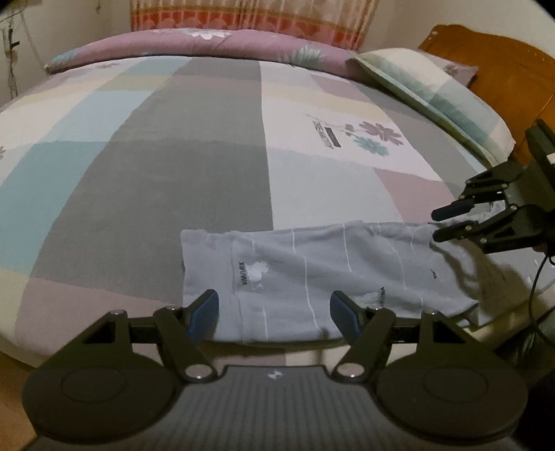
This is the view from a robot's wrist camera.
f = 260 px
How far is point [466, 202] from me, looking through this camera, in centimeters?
24.6 cm
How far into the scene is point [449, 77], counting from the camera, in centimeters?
68.1 cm
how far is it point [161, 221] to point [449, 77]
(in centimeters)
107.1 cm
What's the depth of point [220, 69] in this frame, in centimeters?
63.4 cm
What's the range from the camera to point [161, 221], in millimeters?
231 mm
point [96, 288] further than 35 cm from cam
No
